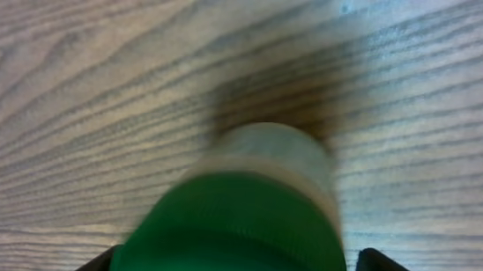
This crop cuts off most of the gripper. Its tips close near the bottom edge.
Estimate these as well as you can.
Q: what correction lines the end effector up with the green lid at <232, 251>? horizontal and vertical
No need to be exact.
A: left 4 mm, then up 23 mm
